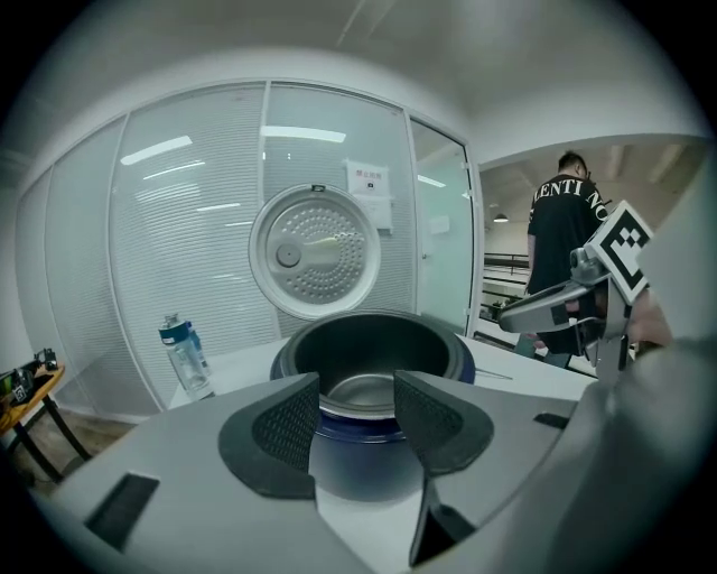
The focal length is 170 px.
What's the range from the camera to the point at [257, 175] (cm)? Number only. 75.9
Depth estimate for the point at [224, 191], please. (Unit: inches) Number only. 27.8
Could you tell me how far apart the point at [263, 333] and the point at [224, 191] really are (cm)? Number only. 84.2
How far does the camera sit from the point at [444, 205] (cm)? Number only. 176.5
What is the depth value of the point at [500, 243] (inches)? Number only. 154.3
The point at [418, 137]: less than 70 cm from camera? No.
